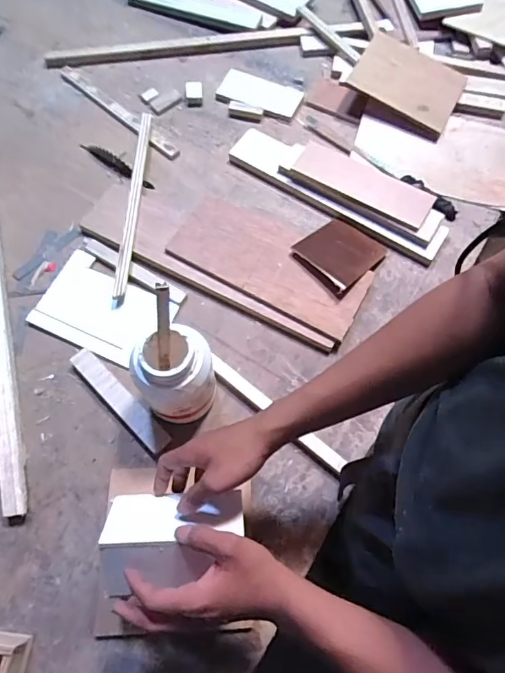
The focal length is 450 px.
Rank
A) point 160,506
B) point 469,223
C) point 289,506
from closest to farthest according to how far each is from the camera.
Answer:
point 160,506, point 289,506, point 469,223

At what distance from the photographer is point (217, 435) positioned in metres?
0.46

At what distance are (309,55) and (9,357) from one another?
0.83 meters

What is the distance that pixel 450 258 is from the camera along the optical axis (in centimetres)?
75.2

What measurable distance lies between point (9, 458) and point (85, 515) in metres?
0.12

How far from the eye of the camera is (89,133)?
0.85m

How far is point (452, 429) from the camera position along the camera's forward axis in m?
0.34

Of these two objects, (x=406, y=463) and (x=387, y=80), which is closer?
(x=406, y=463)

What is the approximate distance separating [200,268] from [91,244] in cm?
19.5

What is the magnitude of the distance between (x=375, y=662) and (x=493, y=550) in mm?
169

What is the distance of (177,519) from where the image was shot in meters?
0.47

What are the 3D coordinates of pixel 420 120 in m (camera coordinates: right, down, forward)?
(0.310, -0.398, 0.826)

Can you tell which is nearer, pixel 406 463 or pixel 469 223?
pixel 406 463

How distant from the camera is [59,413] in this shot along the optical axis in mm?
633

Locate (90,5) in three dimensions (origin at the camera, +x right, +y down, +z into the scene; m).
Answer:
(-0.373, -0.763, 1.031)

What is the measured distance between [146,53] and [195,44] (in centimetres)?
10.4

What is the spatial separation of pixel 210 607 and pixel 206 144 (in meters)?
0.76

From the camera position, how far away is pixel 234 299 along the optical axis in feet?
2.29

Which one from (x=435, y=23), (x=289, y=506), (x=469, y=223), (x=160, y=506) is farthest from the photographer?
(x=435, y=23)

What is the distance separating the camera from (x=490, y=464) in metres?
0.28

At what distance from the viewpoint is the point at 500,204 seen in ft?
2.62

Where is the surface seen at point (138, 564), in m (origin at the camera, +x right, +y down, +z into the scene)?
(-0.122, 0.245, 0.480)

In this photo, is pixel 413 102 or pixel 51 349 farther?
pixel 413 102
